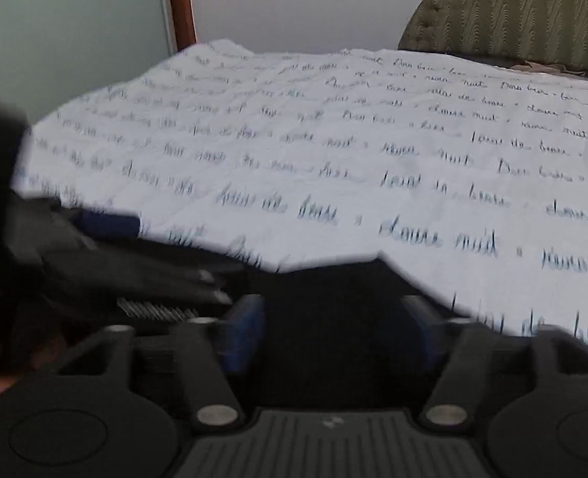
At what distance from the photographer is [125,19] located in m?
1.07

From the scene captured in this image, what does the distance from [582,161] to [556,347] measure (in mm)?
378

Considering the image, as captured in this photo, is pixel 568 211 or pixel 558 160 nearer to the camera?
pixel 568 211

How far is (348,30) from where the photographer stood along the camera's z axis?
103.0cm

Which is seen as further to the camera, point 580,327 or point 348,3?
point 348,3

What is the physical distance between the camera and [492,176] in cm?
33.4

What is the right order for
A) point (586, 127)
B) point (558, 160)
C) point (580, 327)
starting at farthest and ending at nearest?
point (586, 127) > point (558, 160) > point (580, 327)

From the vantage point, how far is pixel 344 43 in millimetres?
1059

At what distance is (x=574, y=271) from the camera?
0.23 m

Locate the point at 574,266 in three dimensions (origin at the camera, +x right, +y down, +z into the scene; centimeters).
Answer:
(20.2, 2.3, 23.1)

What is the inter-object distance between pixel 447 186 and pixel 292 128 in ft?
0.72

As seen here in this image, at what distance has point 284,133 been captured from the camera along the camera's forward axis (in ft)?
1.52

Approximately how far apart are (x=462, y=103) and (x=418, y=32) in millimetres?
579

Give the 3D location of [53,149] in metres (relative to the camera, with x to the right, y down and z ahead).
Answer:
(-0.380, -0.132, 0.518)

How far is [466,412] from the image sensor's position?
5.7cm

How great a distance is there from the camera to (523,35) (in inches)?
30.90

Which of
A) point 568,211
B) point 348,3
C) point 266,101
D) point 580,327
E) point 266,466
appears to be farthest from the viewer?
point 348,3

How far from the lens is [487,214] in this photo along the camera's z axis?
0.29m

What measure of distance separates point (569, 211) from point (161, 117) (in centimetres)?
56.2

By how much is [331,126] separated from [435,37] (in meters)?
0.67

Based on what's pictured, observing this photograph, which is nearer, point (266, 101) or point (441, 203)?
point (441, 203)

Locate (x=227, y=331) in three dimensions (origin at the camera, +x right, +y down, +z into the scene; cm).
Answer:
(-1.7, 2.4, 9.8)

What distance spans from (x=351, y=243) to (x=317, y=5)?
1.01 m
